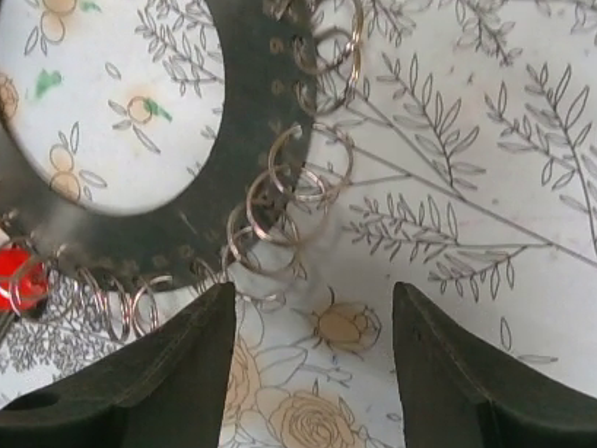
Operator: What's the depth to the spot at pixel 409,19? No need to be exact. Tell me briefly.
Robot: It's about 14 centimeters away.
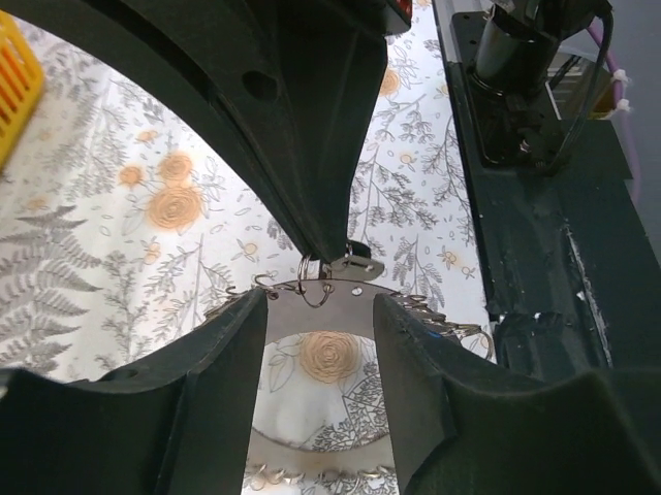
Operator: What's the depth to the spot at pixel 233,81? No need to be exact. Tell me briefly.
Robot: It's about 10 centimeters away.
